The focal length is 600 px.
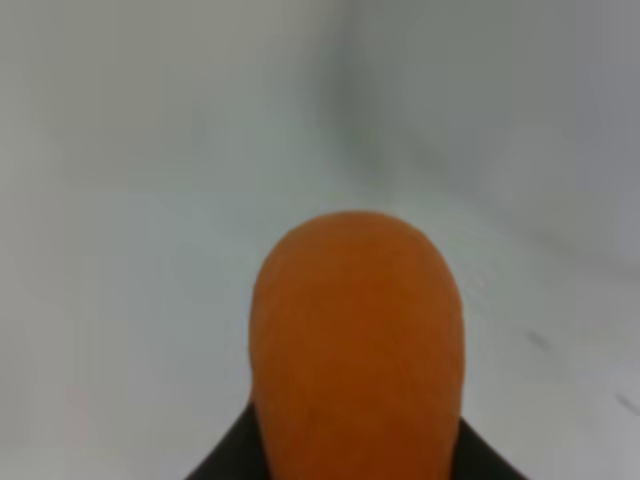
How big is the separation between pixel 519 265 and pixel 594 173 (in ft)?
0.13

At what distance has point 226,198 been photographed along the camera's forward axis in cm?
24.5

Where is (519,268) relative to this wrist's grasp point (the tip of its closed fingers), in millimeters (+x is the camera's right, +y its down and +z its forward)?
(68, -22, 99)

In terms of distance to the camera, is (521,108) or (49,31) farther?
(49,31)

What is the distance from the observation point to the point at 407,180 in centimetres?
22.3

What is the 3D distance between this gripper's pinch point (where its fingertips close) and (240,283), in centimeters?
13.8

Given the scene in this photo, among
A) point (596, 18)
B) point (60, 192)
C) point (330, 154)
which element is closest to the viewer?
point (596, 18)

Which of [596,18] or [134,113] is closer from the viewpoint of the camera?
[596,18]

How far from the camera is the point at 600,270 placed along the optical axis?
0.695ft

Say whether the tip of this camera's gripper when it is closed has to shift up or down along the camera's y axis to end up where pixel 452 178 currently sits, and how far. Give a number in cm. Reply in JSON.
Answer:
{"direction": "up", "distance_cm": 5.4}

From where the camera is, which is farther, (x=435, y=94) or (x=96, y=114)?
(x=96, y=114)

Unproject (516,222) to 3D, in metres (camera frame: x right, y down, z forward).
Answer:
(0.071, -0.008, 0.216)

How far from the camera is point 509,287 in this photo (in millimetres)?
222

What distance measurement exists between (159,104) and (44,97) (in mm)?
53

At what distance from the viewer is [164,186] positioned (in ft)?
0.82

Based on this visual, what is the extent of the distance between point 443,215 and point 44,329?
0.630 feet

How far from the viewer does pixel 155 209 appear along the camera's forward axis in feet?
0.83

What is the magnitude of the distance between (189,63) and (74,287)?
0.12m

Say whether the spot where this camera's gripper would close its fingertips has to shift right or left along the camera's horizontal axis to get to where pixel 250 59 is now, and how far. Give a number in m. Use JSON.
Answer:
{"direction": "left", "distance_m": 0.030}

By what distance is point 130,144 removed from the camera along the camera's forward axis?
9.86 inches

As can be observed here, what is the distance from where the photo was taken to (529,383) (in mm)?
227

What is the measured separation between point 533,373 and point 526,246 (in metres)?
0.05

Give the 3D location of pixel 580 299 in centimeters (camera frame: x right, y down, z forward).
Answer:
(9.3, 2.0, 21.6)

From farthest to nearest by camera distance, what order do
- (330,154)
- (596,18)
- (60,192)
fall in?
1. (60,192)
2. (330,154)
3. (596,18)

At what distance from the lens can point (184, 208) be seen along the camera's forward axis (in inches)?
9.87

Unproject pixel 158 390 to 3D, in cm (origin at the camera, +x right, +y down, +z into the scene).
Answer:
(-7.2, 6.7, 27.6)

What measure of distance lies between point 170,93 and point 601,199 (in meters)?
0.16
